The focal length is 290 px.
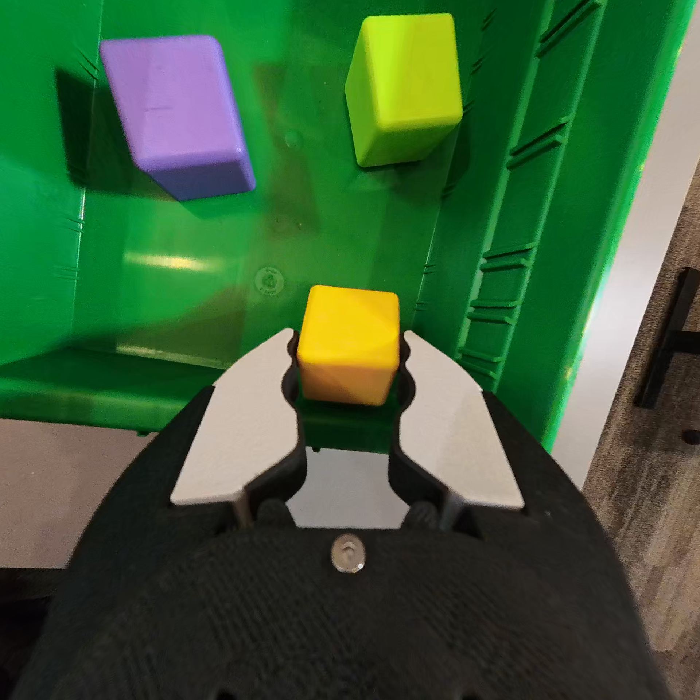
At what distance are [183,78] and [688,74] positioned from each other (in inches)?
12.89

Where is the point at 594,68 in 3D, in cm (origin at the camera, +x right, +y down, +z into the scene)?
(8.7, -10.0, 10.5)

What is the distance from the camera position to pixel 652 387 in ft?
3.827

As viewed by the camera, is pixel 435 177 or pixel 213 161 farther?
pixel 435 177

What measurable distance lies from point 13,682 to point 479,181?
46.0 cm

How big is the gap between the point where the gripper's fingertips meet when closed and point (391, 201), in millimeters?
90

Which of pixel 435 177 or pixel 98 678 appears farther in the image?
pixel 435 177

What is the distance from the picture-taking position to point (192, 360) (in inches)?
6.51

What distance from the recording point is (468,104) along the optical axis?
0.557 feet

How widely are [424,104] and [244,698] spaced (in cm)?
18.3

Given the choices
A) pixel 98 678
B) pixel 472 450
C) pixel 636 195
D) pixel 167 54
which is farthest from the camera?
pixel 636 195

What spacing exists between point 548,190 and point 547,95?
0.044 meters

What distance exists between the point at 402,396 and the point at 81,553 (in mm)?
90

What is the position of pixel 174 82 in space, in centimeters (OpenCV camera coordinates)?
(-6.4, -9.8, 10.8)

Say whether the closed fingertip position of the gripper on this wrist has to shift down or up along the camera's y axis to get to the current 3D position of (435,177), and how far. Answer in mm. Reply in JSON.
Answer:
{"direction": "up", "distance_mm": 97}

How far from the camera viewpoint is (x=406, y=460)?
7.1cm

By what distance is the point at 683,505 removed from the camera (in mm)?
1386

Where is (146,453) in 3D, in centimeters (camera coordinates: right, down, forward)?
(-4.9, 2.5, 7.2)

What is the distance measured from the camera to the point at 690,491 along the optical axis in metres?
1.378

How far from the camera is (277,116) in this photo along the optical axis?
15.5 cm

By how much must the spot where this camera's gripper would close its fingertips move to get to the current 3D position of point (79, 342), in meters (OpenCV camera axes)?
(-0.139, 0.003, 0.006)

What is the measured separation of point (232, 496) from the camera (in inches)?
2.47

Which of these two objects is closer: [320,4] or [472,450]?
[472,450]

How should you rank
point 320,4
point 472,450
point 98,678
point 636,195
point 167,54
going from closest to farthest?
point 98,678 → point 472,450 → point 167,54 → point 320,4 → point 636,195

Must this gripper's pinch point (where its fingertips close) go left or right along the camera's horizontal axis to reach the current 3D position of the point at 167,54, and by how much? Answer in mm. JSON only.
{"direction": "left", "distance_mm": 66}

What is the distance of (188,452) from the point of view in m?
0.072

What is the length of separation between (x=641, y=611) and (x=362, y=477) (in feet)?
7.399
